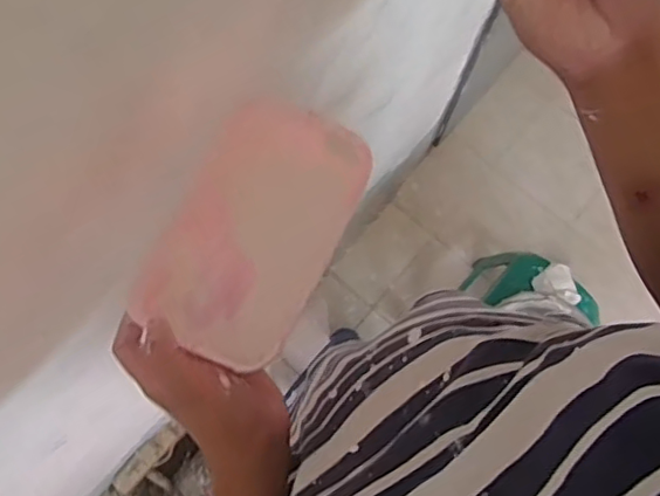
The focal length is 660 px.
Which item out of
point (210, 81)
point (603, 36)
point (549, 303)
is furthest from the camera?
point (549, 303)

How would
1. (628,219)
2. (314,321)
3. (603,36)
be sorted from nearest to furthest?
1. (603,36)
2. (628,219)
3. (314,321)

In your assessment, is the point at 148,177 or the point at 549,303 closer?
the point at 148,177

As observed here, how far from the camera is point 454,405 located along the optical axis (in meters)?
0.349

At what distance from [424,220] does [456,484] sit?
1.893 meters

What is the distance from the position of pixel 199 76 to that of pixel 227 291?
0.160 meters

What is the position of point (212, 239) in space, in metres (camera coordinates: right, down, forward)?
(-0.089, -0.007, 0.500)

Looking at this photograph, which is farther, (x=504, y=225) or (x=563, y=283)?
(x=504, y=225)

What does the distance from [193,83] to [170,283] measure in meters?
0.147

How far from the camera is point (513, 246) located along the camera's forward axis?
2227mm

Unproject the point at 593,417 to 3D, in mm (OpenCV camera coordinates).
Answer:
(103, 66, 258)

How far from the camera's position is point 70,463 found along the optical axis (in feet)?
3.325

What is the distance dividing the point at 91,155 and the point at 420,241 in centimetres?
161.9

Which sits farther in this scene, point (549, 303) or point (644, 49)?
point (549, 303)

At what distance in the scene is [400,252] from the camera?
6.592 feet

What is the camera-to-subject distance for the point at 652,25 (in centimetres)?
31.0

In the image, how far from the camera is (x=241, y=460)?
0.438 meters

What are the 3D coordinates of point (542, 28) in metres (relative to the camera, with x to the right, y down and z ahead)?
(0.102, -0.106, 0.318)

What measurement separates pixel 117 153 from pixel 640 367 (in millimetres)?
359

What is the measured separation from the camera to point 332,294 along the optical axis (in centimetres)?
202.0

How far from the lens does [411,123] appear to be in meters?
1.578

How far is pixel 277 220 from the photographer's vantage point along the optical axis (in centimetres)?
50.8

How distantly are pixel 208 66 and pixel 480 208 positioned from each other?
183.4 cm
